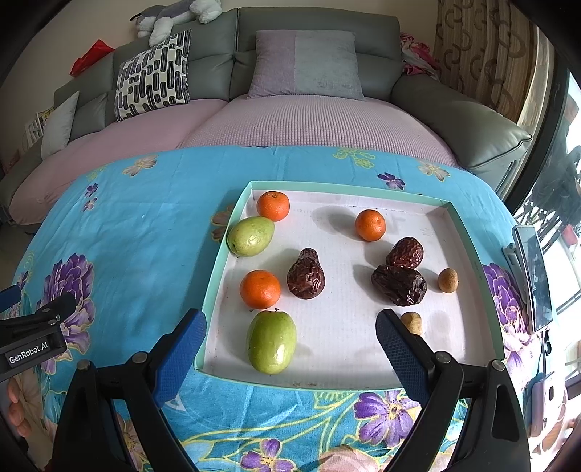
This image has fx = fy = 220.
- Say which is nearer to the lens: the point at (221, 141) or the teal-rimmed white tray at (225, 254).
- the teal-rimmed white tray at (225, 254)
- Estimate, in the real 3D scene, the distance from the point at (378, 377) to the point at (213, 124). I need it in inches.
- about 24.2 inches
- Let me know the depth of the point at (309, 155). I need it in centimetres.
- about 36.5 centimetres
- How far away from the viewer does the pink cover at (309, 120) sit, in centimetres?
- about 46.4 centimetres
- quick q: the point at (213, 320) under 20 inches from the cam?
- yes
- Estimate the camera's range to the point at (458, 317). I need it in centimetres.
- about 18.2 centimetres
